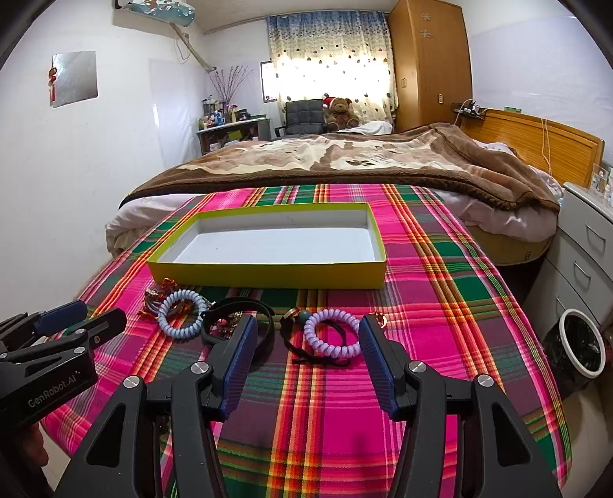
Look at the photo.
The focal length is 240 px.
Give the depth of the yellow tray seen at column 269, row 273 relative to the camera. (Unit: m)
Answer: It's about 0.235 meters away.
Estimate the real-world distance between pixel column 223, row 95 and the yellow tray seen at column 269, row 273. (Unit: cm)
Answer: I get 298.0 centimeters.
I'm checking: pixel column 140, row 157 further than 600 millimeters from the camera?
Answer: yes
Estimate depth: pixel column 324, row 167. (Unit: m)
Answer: 0.872 meters.
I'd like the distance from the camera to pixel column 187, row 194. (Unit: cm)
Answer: Estimated at 70.7 centimeters.
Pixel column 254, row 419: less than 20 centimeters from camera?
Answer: yes
